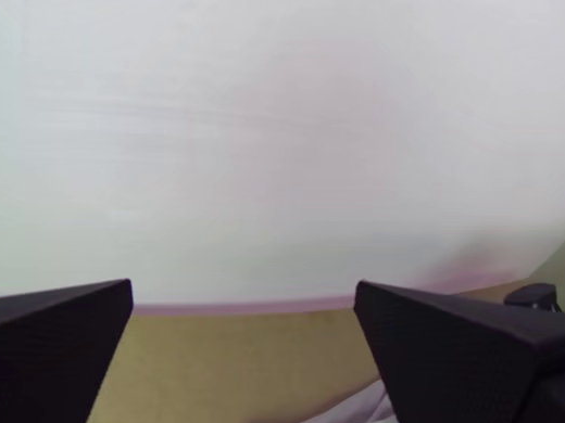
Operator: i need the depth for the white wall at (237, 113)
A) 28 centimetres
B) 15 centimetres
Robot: A) 28 centimetres
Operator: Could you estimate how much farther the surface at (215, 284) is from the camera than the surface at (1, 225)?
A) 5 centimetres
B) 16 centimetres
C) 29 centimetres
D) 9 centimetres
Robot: B) 16 centimetres
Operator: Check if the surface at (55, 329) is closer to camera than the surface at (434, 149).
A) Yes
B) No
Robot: A) Yes
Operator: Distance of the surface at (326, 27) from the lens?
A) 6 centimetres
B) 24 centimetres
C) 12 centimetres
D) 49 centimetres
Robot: B) 24 centimetres
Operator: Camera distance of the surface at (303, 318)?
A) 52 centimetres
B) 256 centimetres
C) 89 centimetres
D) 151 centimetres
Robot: A) 52 centimetres
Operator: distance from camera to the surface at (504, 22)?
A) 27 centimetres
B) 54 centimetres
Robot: A) 27 centimetres
